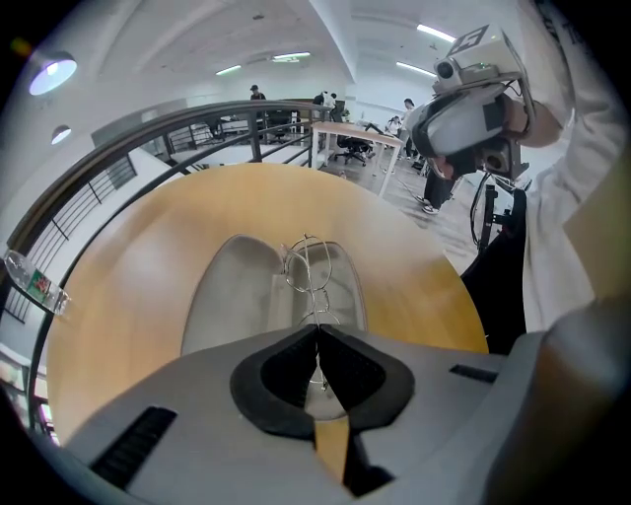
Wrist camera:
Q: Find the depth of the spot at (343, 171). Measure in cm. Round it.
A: about 220 centimeters
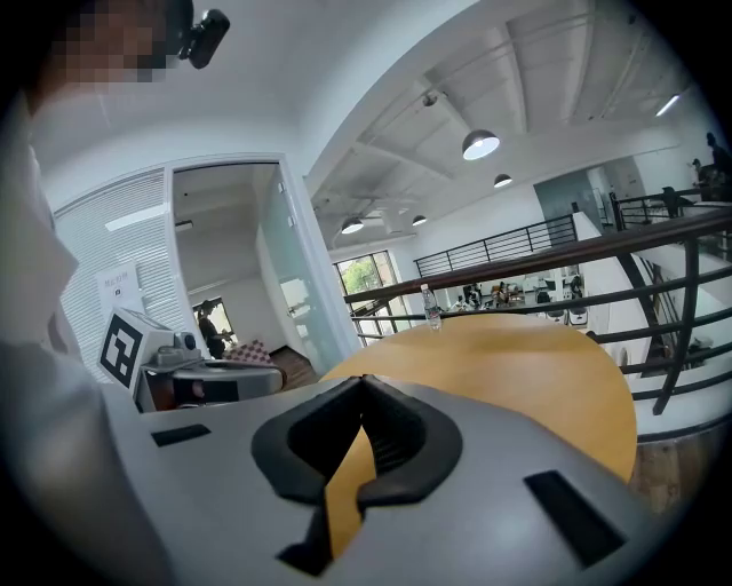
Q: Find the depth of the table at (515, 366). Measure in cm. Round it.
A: about 37 centimeters
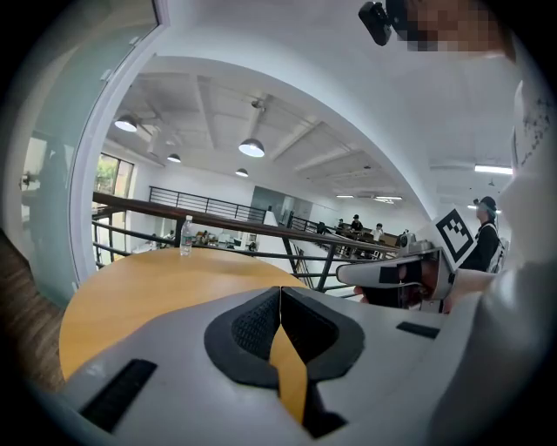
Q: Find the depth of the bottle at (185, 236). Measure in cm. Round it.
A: about 64 centimeters
